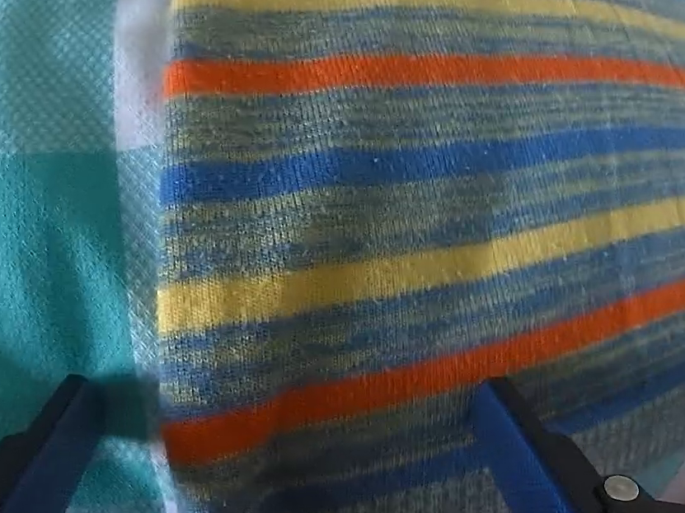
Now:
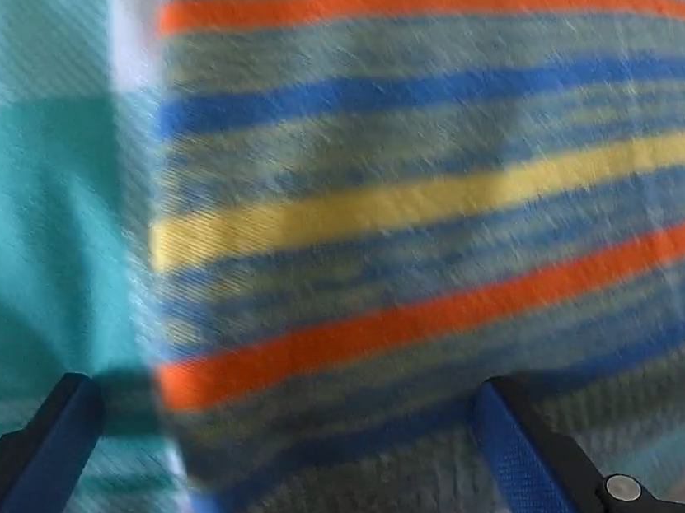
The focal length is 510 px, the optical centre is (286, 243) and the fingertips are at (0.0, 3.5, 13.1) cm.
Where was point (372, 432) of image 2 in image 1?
[353, 485]
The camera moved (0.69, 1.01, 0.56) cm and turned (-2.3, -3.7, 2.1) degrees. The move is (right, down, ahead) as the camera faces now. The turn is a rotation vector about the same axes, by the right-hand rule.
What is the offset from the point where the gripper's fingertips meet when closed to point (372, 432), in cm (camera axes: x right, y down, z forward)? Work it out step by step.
In image 1: (353, 485)
Lens distortion: too large to triangulate
Depth by eye ~ 10.7 cm
Right of the camera ~ 1.9 cm
Down from the camera ~ 4.2 cm
Offset = (right, down, depth) - fingertips = (1.9, 4.2, 10.7) - (0.0, 3.5, 13.1) = (1.9, 0.7, -2.4) cm
Is that point where the fingertips would close? yes
